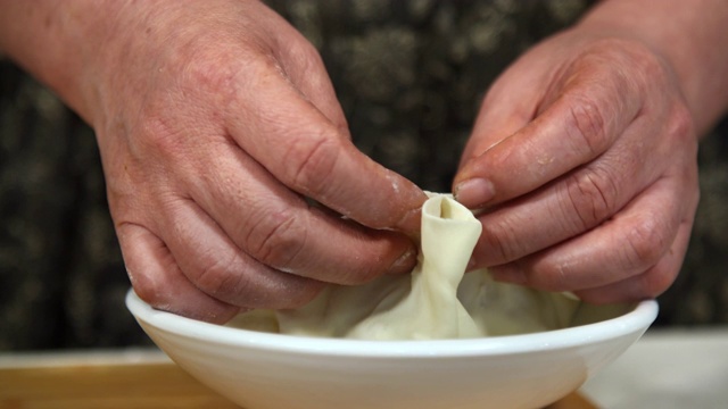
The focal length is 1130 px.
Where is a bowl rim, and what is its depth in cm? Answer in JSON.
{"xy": [395, 348], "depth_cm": 39.1}
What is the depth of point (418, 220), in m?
0.452
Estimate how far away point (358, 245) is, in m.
0.450
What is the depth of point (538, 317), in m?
0.517
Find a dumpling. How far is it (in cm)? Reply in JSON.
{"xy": [428, 293], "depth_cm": 46.1}
